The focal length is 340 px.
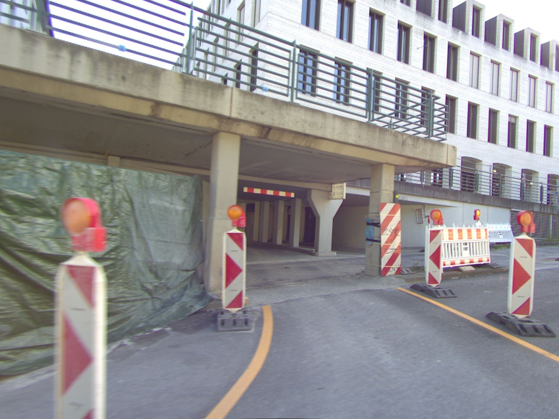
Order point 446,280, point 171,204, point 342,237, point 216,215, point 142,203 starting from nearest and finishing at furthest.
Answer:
1. point 142,203
2. point 171,204
3. point 216,215
4. point 446,280
5. point 342,237

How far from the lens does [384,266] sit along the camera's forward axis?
7746mm

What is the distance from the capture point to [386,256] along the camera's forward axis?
779 cm

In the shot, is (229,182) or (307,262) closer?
(229,182)

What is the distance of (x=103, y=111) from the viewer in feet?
17.5

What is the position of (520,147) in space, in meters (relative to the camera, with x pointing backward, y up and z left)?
(-28.39, 4.95, -20.09)

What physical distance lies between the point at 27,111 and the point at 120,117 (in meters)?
1.82

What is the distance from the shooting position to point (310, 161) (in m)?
9.08

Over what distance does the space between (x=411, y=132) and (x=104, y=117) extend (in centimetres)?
754

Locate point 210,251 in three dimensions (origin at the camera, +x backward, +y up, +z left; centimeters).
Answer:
(-589, -70, 117)

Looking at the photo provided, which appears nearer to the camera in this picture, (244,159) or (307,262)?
(244,159)

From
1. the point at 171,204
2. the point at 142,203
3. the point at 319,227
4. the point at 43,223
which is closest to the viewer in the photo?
the point at 43,223

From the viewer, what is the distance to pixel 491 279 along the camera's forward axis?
7.70 metres

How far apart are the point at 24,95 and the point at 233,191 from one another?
126 inches

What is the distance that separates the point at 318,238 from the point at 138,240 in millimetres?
9106

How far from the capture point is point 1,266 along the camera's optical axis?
307cm

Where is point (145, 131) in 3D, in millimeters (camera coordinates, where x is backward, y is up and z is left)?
(-6916, 1502, 2666)

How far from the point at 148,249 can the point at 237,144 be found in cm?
236

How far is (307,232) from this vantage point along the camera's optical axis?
69.5 feet

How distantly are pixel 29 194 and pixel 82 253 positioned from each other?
79 centimetres

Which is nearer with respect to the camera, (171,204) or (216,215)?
(171,204)

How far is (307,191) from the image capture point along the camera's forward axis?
13.0 m

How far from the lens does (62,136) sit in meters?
7.81
